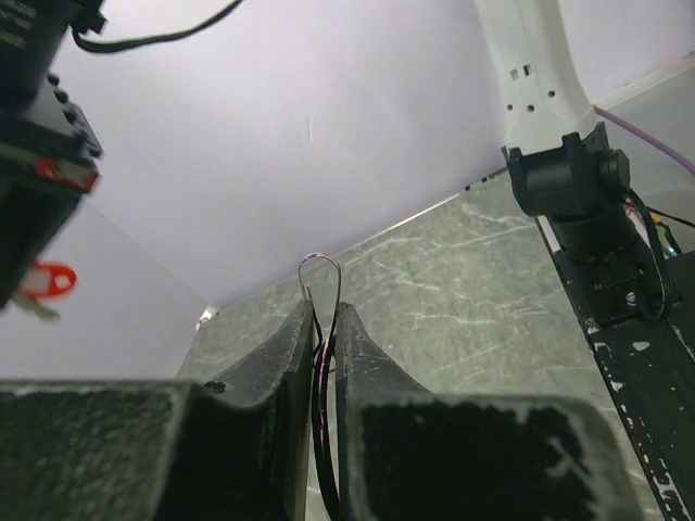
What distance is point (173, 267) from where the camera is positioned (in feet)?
3.03

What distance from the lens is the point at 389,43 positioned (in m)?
0.60

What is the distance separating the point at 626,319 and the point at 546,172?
0.15m

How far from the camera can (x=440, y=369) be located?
0.46m

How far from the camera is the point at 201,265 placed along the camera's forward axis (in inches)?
35.86

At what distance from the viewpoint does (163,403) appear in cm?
3.5

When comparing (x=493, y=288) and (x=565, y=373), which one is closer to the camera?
(x=565, y=373)

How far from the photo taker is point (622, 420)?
32.4cm

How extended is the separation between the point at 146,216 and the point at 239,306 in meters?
0.26

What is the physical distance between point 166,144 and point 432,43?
0.47 metres

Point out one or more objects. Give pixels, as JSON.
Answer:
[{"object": "keyring", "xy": [320, 257]}]

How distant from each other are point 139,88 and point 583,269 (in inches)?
26.90

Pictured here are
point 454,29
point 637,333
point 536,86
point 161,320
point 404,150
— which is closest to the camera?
point 536,86

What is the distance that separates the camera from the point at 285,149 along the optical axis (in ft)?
2.36

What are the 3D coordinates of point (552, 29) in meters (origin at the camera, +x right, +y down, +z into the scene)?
(0.155, -0.176, 0.317)

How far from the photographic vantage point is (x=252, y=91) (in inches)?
25.95

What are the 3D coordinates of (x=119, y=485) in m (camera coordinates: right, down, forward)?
(-0.017, 0.017, 0.032)

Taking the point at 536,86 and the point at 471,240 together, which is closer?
the point at 536,86
